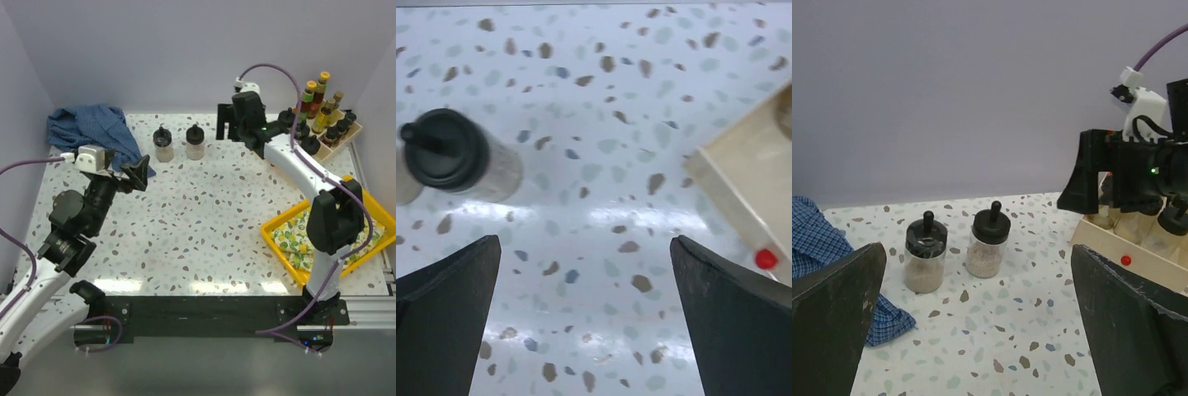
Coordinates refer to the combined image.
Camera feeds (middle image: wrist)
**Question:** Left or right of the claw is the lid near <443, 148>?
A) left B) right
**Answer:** A) left

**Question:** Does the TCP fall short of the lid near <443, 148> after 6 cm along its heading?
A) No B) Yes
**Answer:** B) Yes

